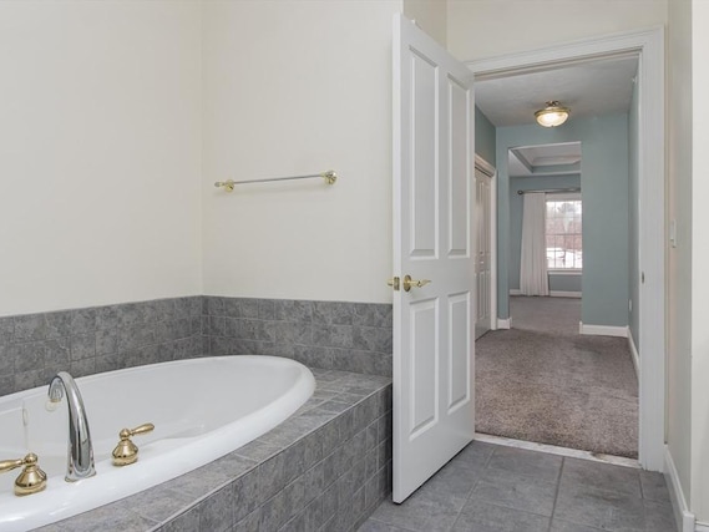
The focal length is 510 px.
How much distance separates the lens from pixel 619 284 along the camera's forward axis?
616 cm

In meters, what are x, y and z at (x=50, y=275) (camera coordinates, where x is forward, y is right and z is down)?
(2.01, -1.20, 0.04)

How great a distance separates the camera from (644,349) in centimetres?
251

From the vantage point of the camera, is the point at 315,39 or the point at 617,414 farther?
the point at 617,414

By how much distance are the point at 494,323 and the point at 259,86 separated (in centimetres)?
493

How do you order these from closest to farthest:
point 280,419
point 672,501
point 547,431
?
point 280,419 → point 672,501 → point 547,431

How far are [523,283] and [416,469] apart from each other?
9380 millimetres

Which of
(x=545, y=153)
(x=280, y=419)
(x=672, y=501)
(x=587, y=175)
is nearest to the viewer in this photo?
(x=280, y=419)

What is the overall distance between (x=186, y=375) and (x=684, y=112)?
232 cm

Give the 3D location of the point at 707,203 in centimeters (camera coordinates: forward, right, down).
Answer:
(174, 120, -21)

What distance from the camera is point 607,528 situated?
1936mm

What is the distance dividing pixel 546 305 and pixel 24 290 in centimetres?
885

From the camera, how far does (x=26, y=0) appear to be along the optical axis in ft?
6.28

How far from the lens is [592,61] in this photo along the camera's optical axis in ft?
8.61

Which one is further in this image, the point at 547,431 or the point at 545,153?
the point at 545,153

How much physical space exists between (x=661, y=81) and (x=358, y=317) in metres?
1.83

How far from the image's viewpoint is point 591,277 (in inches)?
249

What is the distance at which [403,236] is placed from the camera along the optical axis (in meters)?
2.05

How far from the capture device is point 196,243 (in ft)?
9.19

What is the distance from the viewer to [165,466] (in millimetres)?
1228

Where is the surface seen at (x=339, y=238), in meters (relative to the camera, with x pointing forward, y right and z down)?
(2.42, -0.07, -0.13)

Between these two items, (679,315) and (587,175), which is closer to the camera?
(679,315)

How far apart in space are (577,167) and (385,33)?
27.8ft
